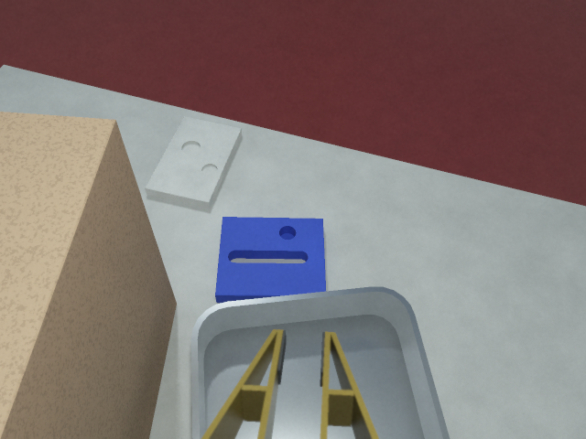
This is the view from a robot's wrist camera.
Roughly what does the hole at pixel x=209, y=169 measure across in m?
around 0.02 m

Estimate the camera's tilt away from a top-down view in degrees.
around 36 deg

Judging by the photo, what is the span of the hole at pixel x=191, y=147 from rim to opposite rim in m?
around 0.02 m

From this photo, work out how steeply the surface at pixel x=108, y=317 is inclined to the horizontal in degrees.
around 90 deg

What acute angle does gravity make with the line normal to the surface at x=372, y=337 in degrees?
around 0 deg

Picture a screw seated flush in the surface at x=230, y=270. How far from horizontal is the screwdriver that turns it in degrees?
around 90 deg

